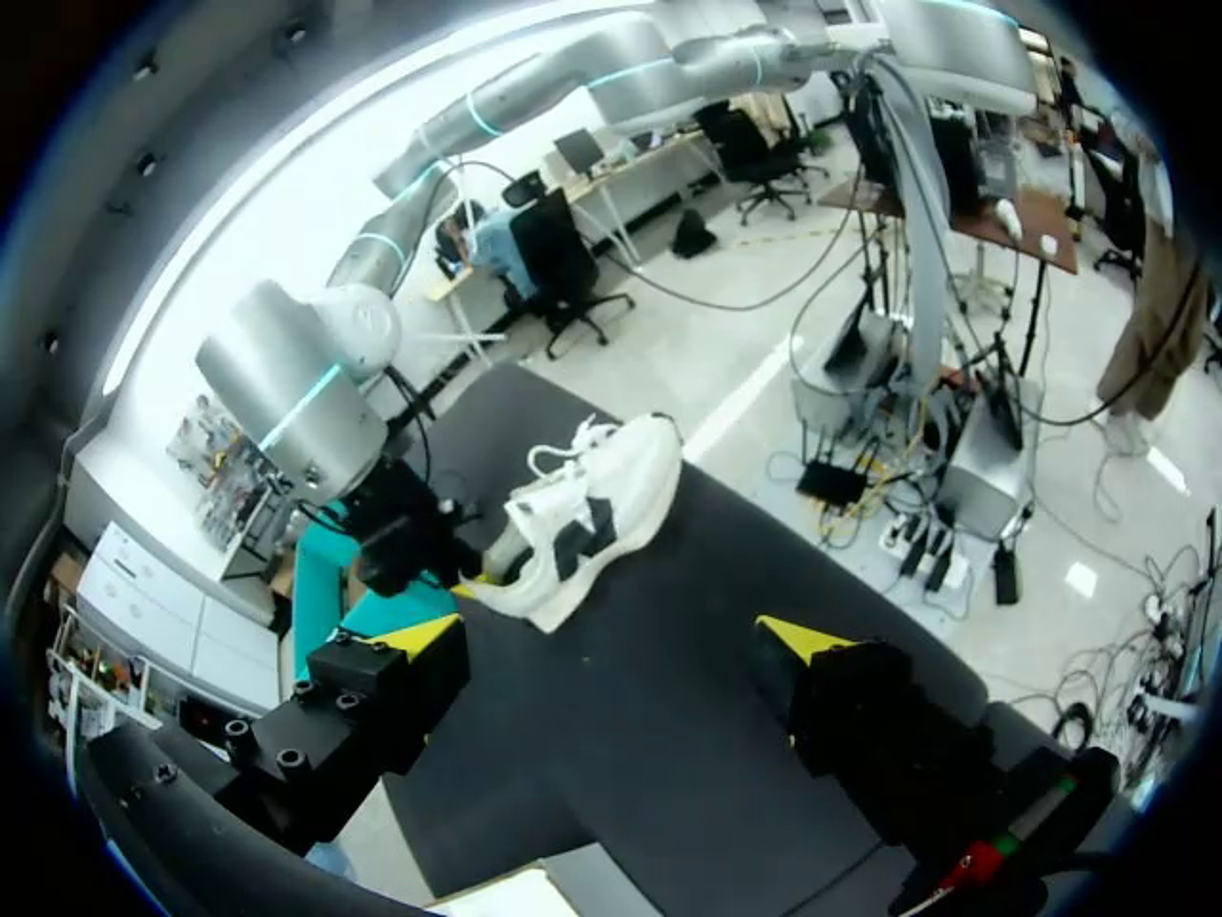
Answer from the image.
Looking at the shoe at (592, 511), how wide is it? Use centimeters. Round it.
Around 14 cm, I'd say.

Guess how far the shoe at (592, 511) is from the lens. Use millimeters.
Close to 415 mm.

